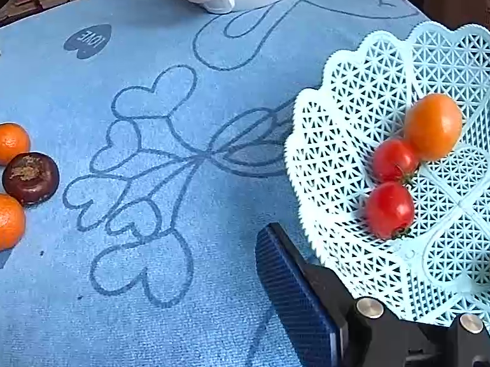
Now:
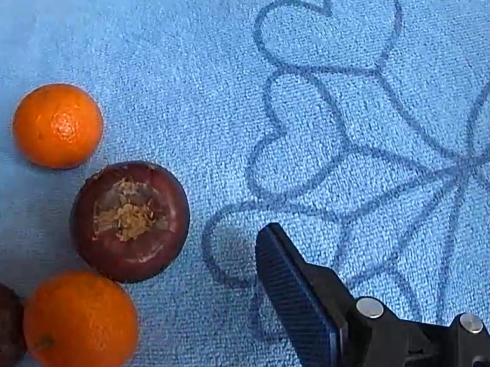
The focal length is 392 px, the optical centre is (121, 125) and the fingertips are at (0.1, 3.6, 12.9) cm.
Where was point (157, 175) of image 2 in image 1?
[43, 156]
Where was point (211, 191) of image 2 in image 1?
[72, 171]
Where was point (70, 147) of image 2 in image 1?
[10, 149]
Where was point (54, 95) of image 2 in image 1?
[7, 126]
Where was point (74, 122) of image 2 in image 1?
[14, 138]
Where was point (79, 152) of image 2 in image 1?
[14, 153]
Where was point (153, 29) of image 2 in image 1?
[64, 101]
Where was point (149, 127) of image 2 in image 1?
[51, 146]
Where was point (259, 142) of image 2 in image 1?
[99, 150]
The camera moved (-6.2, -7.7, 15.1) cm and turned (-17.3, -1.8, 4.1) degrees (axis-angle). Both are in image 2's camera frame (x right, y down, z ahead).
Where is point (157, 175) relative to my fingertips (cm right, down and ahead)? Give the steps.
In image 1: (43, 156)
Lens distortion: small
Corrected for the turn = (43, 156) rotated by (17.3, 1.8, -4.1) degrees = (53, 42)
Shift in y = 42 − 175 = -133 px
Pixels from centre = 42 − 125 = -83 px
Depth = (focal length × move down − pixels from centre × move ahead) / shift = (392 × (-7.7) − (-83) × 15.1) / (-133) = (-3018.4 − (-1253.3)) / (-133) = -1765.1 / (-133) = 13.3 cm
Right of the camera = (x − centre x) × depth / focal length = (157 − 121) × 13.3 / 392 = 1.2 cm
Down from the camera = (y − centre y) × depth / focal length = (175 − 125) × 13.3 / 392 = 1.7 cm
Offset = (right, down, depth) − fingertips = (1.2, 1.7, 13.3) − (0.1, 3.6, 12.9) = (1.1, -1.9, 0.4) cm
Is that point where the fingertips would close? maybe
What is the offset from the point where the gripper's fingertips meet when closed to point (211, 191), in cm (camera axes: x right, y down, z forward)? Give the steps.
In image 1: (72, 171)
Lens distortion: small
Corrected for the turn = (72, 171) rotated by (17.3, 1.8, -4.1) degrees = (83, 55)
Shift in y = 55 − 191 = -136 px
Pixels from centre = 55 − 125 = -70 px
Depth = (focal length × move down − pixels from centre × move ahead) / shift = (392 × (-7.7) − (-70) × 15.1) / (-136) = (-3018.4 − (-1057)) / (-136) = -1961.4 / (-136) = 14.4 cm
Right of the camera = (x − centre x) × depth / focal length = (211 − 121) × 14.4 / 392 = 3.3 cm
Down from the camera = (y − centre y) × depth / focal length = (191 − 125) × 14.4 / 392 = 2.4 cm
Offset = (right, down, depth) − fingertips = (3.3, 2.4, 14.4) − (0.1, 3.6, 12.9) = (3.2, -1.2, 1.5) cm
Is that point where the fingertips would close? no
